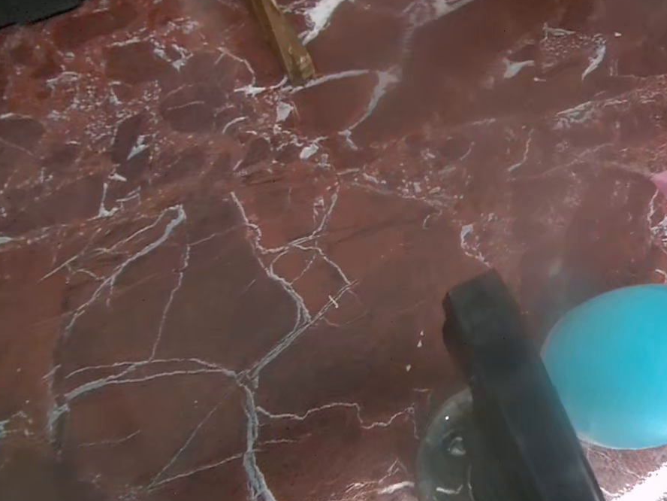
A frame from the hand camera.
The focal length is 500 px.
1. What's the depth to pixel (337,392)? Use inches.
12.2in
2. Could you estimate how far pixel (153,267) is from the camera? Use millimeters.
349mm
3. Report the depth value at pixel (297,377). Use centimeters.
31.7cm
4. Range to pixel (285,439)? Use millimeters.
307mm
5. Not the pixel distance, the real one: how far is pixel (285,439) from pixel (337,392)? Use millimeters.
39mm
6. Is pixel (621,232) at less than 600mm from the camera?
yes
